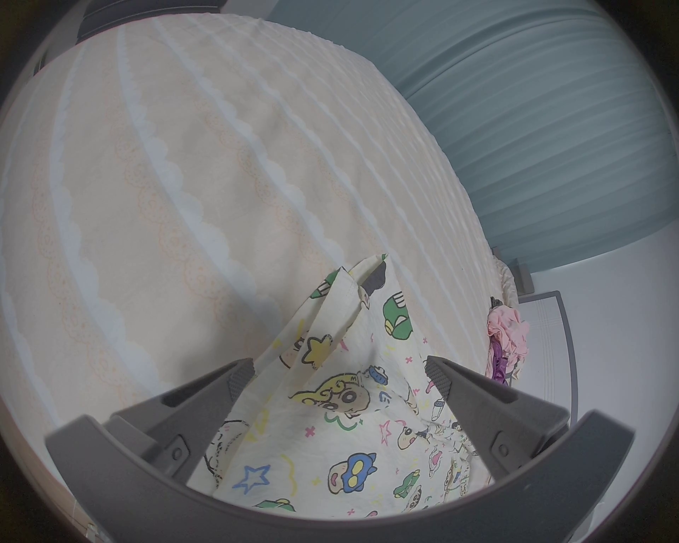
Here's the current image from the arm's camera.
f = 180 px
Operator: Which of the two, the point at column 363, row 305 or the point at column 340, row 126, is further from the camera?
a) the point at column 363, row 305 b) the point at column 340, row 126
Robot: b
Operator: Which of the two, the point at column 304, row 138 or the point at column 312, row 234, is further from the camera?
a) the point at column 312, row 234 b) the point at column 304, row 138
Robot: b
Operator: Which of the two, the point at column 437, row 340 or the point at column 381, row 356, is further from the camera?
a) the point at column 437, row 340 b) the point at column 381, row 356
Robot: a
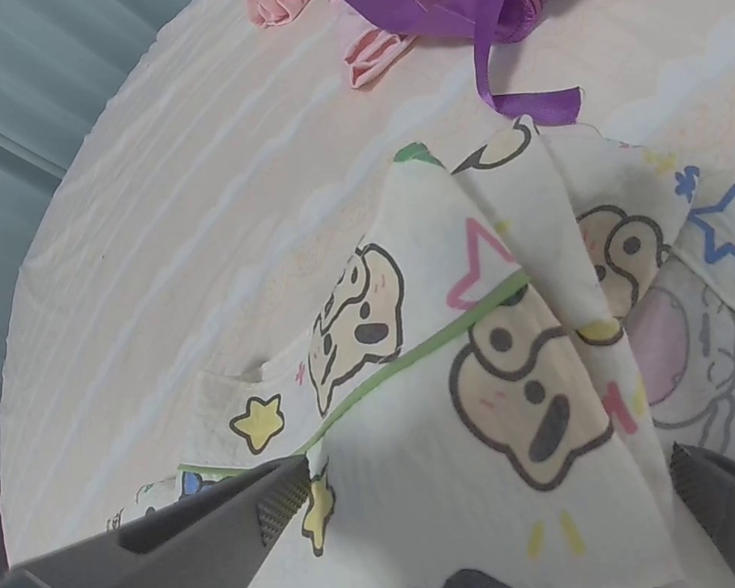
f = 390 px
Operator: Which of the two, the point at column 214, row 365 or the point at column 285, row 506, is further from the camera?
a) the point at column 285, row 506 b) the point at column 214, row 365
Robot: b
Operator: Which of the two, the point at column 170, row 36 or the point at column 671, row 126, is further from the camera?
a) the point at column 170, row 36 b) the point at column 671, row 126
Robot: a
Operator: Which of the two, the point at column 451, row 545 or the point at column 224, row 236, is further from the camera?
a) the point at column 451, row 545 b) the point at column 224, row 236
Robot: b
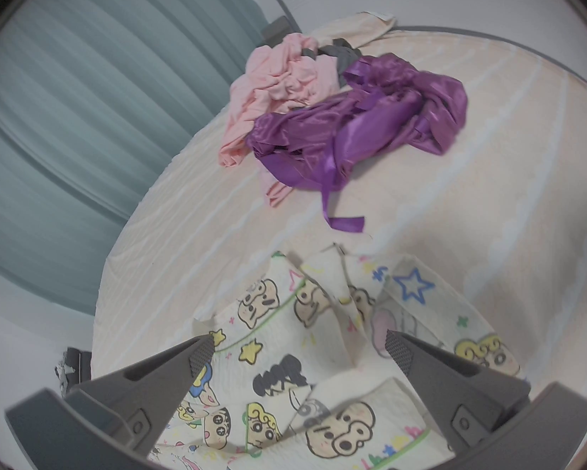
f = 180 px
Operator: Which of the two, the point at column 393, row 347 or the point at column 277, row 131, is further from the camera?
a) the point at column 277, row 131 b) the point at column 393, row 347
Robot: a
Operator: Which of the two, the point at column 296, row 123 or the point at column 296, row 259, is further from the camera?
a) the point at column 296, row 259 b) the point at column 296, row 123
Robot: b
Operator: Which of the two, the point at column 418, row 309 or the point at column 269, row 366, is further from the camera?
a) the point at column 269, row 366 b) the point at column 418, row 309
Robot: a
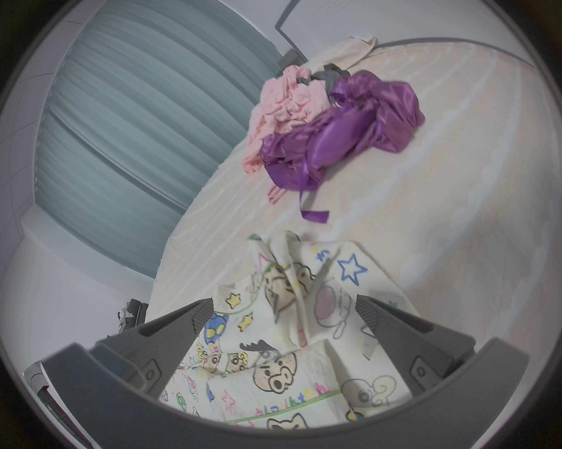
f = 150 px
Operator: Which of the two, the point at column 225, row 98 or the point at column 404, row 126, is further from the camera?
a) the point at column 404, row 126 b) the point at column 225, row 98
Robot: b
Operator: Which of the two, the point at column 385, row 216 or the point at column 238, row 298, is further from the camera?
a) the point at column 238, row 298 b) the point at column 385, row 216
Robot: a
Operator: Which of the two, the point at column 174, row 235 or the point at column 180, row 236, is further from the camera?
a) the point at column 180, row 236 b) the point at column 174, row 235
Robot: b
